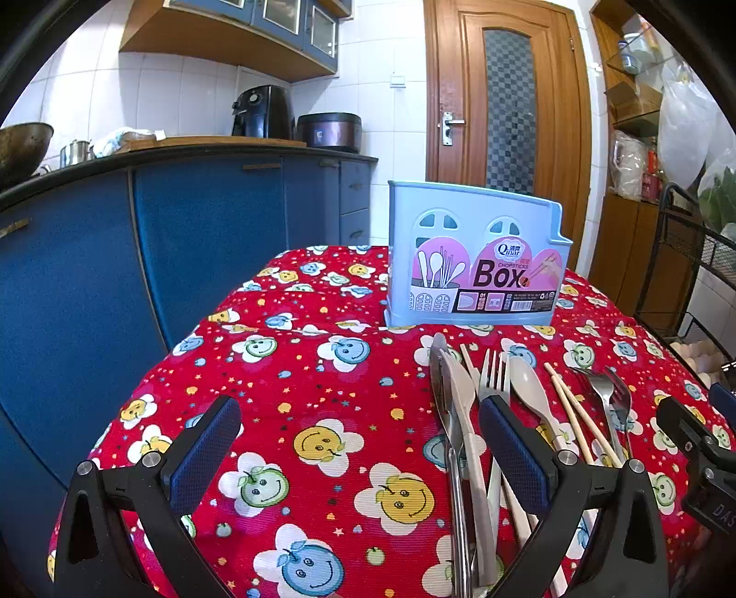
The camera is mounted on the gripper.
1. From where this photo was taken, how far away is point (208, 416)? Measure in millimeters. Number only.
86
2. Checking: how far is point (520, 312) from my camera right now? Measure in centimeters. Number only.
25.4
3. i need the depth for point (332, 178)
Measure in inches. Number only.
39.5
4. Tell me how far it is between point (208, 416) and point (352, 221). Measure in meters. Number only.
1.272
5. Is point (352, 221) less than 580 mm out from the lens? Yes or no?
no
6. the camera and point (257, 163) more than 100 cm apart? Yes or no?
no
